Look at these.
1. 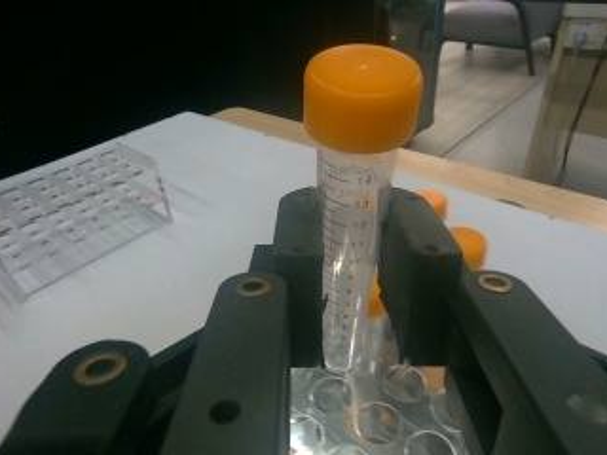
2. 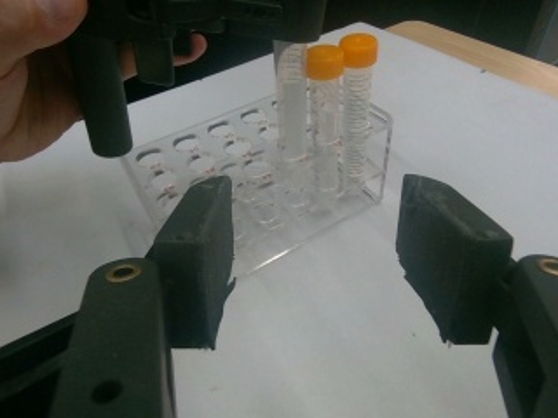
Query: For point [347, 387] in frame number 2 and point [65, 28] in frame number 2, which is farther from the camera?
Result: point [347, 387] in frame number 2
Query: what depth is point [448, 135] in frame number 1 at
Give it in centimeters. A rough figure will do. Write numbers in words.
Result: two hundred twenty-eight centimetres
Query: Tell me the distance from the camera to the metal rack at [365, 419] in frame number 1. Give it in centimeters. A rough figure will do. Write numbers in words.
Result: seventeen centimetres
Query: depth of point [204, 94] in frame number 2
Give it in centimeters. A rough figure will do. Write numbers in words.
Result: forty-two centimetres
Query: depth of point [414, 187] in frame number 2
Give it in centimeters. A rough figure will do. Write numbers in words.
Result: nine centimetres
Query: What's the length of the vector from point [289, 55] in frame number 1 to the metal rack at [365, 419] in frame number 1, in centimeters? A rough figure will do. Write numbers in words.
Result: one hundred thirty-nine centimetres
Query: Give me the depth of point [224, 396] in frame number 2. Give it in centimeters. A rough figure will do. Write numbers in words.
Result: twenty centimetres
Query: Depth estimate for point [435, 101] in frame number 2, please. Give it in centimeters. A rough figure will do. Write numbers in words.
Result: thirty-seven centimetres
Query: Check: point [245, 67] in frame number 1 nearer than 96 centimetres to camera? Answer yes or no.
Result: no
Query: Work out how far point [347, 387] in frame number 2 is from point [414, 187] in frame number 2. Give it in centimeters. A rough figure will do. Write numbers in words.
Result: fourteen centimetres
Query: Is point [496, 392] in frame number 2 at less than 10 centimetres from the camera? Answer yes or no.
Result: no
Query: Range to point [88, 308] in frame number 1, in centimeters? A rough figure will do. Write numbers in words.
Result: thirty-five centimetres
